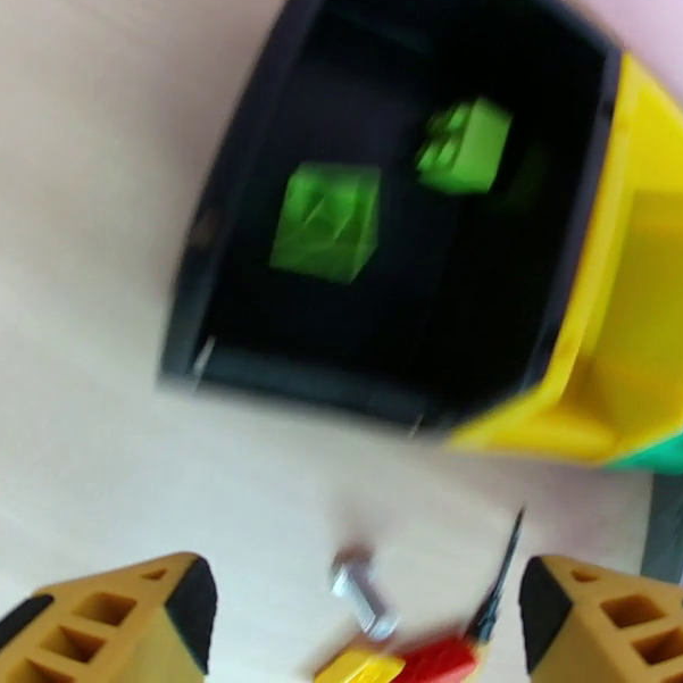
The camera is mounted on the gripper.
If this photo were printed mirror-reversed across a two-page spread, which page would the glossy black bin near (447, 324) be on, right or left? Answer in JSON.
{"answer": "left"}
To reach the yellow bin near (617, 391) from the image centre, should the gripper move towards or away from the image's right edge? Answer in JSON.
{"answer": "towards"}
